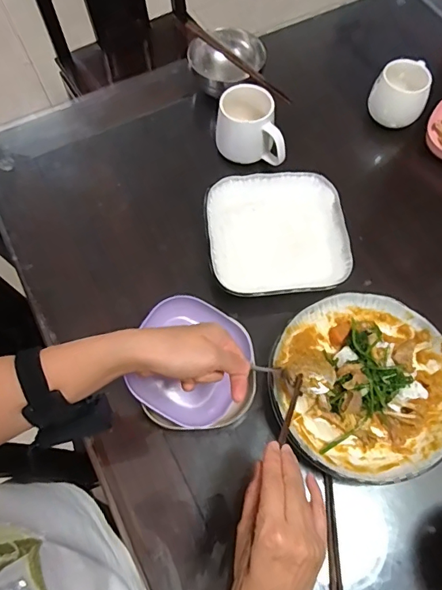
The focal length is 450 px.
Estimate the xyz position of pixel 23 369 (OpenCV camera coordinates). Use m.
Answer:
(-0.167, 0.063, 0.383)

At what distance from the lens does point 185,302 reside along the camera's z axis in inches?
22.20

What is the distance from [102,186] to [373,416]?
1.726ft

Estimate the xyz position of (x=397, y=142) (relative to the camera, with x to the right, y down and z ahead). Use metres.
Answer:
(0.307, -0.265, 0.786)

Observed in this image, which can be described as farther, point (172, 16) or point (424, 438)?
point (172, 16)

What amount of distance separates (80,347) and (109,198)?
38.8 centimetres

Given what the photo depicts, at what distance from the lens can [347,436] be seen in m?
0.526

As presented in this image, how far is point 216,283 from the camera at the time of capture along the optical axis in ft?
2.126

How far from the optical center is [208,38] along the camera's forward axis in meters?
0.765

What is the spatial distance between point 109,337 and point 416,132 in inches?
25.23

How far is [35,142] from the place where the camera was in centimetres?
75.6

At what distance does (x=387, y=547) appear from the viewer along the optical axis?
1.684ft

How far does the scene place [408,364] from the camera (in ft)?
1.798

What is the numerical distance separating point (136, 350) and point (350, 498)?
0.338m

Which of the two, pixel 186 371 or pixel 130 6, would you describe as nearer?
pixel 186 371

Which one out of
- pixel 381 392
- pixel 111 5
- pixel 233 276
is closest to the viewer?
pixel 381 392

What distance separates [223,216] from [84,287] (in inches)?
8.93

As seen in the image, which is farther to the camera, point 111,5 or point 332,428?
point 111,5

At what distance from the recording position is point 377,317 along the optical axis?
0.595 meters

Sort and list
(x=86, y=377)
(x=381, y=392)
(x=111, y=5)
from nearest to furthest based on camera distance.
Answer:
(x=86, y=377)
(x=381, y=392)
(x=111, y=5)

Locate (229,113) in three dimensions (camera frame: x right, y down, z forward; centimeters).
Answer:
(1.4, -27.7, 69.0)

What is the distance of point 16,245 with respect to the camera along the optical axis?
68.1 centimetres

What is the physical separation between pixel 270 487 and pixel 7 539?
0.209 m
